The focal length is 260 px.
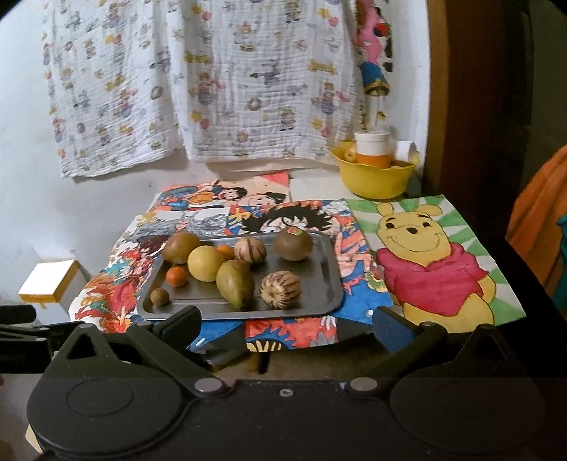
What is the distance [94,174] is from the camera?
0.681 meters

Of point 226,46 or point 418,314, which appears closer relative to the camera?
point 418,314

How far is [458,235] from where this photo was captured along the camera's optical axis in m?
0.448

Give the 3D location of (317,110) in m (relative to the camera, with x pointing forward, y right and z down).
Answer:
(0.594, 0.076, -0.332)

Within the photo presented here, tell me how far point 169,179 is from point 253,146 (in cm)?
28.5

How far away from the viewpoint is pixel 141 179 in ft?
2.367

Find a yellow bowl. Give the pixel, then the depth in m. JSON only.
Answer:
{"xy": [376, 177], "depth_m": 0.529}

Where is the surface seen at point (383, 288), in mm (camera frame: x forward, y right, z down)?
(326, 125, 58)

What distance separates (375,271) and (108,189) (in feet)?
2.770

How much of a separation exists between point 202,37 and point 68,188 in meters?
0.713

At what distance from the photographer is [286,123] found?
2.038ft

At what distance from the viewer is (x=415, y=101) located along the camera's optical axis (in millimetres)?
586

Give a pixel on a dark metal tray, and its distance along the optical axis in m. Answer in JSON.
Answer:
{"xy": [326, 284], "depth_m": 0.383}

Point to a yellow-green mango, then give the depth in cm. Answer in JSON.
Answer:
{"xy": [235, 283], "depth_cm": 34.2}

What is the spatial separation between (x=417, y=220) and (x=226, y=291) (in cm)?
41.0

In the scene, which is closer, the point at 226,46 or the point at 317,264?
the point at 317,264

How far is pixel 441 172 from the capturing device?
55.9 cm

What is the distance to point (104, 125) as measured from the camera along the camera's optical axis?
594mm

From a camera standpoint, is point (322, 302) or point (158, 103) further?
point (158, 103)

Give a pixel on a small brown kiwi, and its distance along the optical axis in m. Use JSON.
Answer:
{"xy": [160, 296], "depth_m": 0.360}

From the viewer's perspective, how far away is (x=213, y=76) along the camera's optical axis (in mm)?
537

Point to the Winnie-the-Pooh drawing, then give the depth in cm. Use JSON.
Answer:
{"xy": [432, 270], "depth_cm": 39.1}
